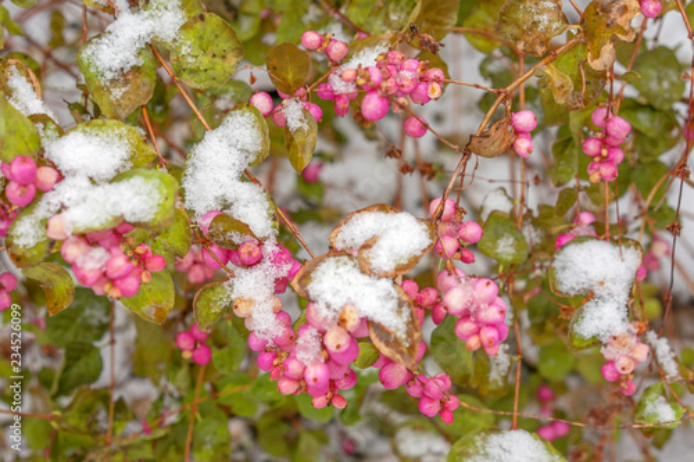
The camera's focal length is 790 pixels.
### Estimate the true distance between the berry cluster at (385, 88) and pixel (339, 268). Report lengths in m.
0.068 meters.

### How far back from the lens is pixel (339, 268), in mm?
239 millimeters.

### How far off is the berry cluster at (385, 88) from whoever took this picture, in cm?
26.8 centimeters.

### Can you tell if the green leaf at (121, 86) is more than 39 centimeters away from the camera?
No.

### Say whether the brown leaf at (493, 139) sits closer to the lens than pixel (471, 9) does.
Yes.

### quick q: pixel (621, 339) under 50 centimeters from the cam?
Yes.

